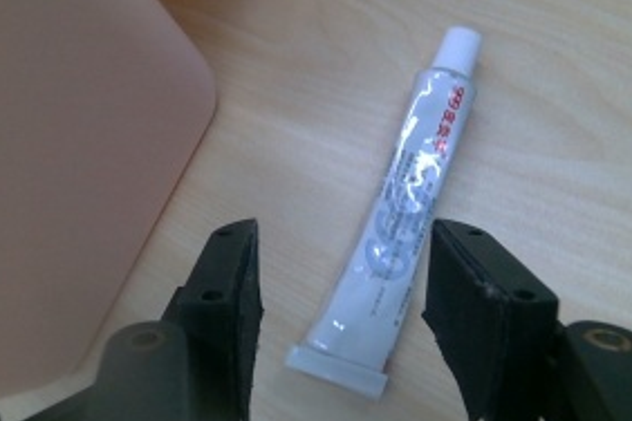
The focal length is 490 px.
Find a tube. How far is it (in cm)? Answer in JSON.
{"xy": [404, 202], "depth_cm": 16.2}
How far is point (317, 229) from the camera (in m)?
0.184
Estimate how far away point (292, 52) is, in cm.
19.5
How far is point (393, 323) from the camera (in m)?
0.166
